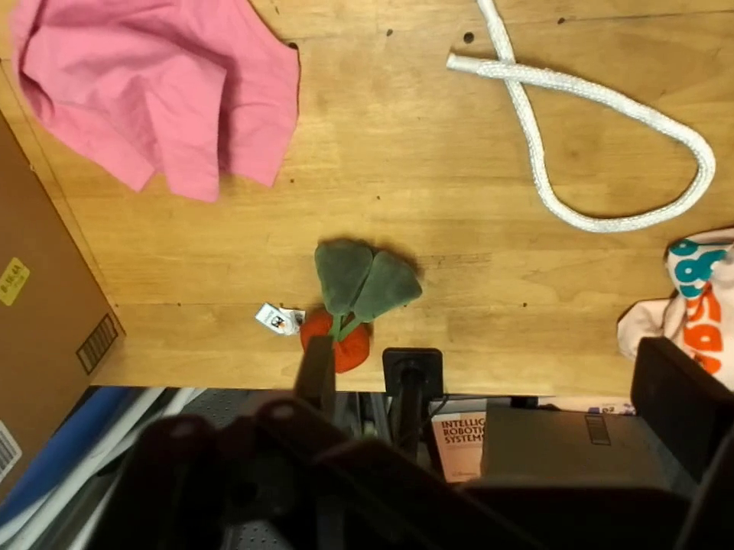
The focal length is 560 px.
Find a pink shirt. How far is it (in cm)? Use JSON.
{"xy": [159, 77], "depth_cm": 50.3}
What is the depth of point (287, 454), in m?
0.103
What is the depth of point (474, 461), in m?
1.346
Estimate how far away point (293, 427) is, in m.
0.110
